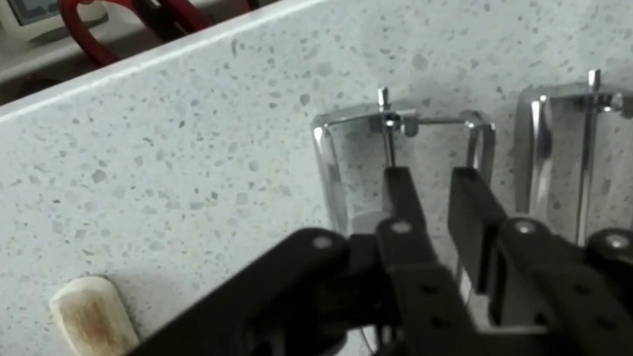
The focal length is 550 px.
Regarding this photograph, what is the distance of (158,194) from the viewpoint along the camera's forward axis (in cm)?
20.1

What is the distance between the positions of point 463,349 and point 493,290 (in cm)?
5.5

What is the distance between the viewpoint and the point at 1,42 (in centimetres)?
31.7

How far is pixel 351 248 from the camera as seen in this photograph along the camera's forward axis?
0.127 metres

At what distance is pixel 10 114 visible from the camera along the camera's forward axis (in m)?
0.188

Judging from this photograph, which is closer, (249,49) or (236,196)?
(249,49)

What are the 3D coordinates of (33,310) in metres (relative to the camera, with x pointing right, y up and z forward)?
(-0.111, -0.052, 0.221)

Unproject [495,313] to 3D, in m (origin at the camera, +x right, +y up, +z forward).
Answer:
(0.043, -0.032, 0.132)

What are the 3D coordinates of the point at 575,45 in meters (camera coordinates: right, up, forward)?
(0.088, 0.045, 0.182)

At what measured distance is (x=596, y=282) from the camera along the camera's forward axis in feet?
0.326

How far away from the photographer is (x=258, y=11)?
19.1 centimetres

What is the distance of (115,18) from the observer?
285 mm

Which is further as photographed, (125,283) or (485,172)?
(125,283)

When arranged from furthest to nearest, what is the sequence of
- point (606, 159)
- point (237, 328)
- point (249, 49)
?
point (606, 159), point (249, 49), point (237, 328)

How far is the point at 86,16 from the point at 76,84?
135mm

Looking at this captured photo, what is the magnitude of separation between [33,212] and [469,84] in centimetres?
16.3

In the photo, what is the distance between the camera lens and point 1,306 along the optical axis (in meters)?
0.220

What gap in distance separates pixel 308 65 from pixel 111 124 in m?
0.071

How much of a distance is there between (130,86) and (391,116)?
8.8 cm

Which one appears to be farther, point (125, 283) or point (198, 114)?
point (125, 283)

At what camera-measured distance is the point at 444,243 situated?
0.208 metres

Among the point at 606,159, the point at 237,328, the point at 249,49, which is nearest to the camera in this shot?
the point at 237,328

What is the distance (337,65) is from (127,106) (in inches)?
2.87
